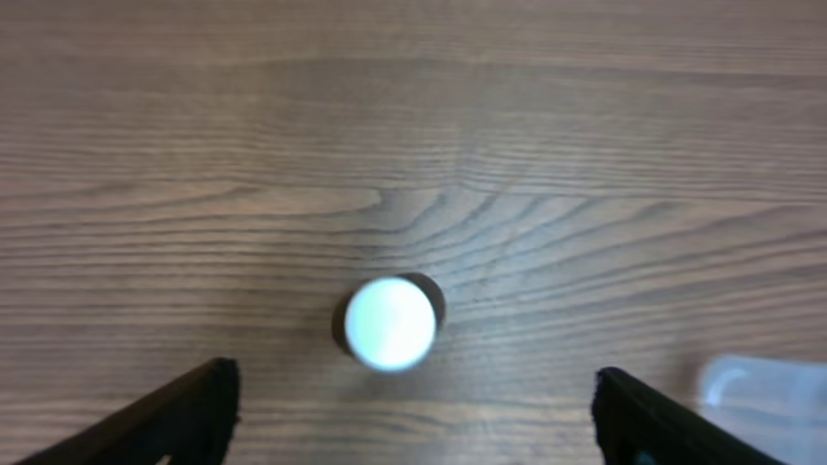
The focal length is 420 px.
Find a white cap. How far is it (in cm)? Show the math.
Position in the image: (392, 317)
Edge pixels: (390, 278), (390, 371)
Span in the image = 371 - 278 = 93 px
Actual span ≈ 3.1 cm
Distance = focal length × actual span / span in the image = 420 × 3.1 / 93 = 14.0 cm
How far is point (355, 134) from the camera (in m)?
0.263
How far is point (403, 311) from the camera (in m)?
0.139
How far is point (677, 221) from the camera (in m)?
0.269
